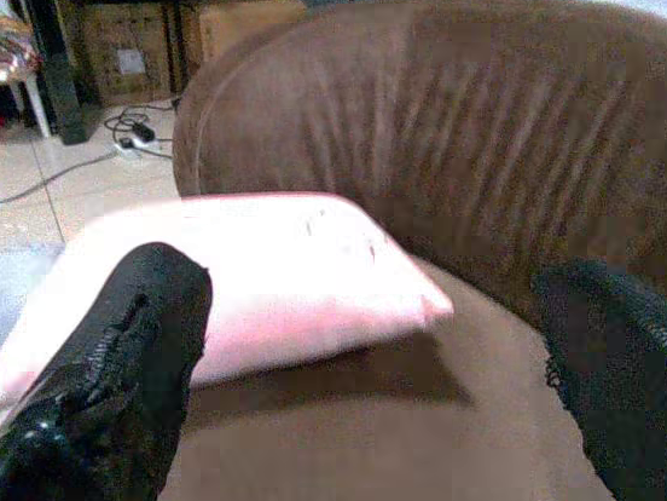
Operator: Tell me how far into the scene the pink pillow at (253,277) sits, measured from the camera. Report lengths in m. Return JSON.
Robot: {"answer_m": 0.438}
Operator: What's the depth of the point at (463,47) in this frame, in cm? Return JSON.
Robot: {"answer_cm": 65.4}
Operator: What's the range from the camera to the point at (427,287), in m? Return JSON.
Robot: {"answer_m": 0.456}
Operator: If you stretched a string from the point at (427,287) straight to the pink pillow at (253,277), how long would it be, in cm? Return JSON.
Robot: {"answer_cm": 16.0}
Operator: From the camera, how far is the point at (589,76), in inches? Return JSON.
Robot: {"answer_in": 22.5}
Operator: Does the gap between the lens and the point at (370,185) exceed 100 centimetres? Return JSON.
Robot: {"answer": false}
